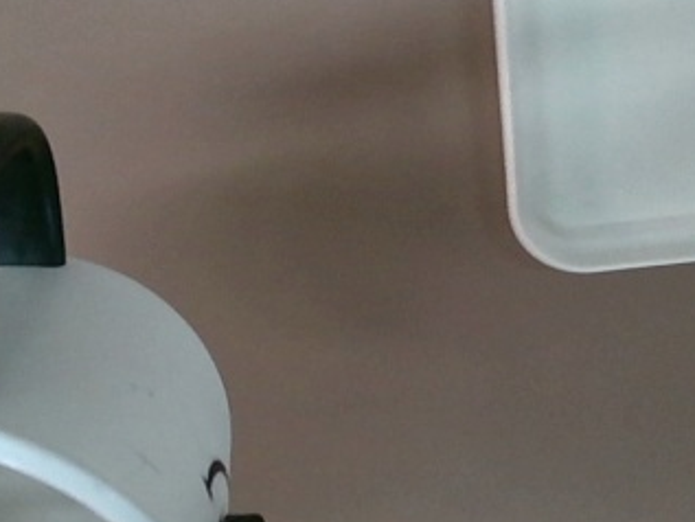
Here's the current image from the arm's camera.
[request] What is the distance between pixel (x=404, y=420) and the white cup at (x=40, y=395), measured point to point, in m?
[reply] 0.319 m
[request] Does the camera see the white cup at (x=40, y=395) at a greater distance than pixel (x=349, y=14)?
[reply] No
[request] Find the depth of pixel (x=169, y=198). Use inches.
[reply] 15.0 in
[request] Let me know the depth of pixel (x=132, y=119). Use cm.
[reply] 36.7 cm
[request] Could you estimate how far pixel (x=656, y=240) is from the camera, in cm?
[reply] 38.1 cm
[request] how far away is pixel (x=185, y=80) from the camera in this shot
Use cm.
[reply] 35.9 cm
